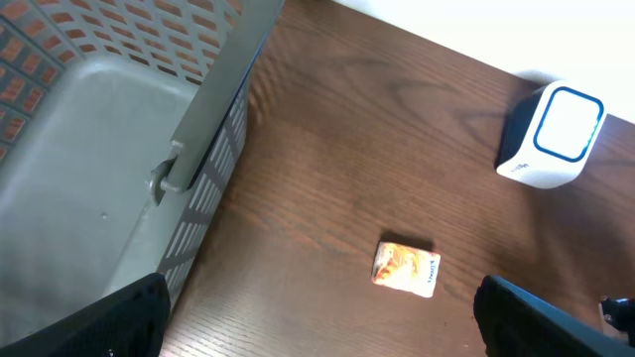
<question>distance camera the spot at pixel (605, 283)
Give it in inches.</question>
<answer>Approximately 17.7 in.</answer>
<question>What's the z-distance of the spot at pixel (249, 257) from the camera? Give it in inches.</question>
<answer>Approximately 16.0 in.</answer>
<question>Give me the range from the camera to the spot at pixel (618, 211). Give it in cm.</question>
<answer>Approximately 47.5 cm.</answer>
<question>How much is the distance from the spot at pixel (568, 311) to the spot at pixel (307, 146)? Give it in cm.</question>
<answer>Approximately 42.3 cm.</answer>
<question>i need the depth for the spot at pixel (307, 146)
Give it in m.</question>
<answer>Approximately 0.442 m.</answer>
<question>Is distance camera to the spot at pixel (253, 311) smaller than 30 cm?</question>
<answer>No.</answer>
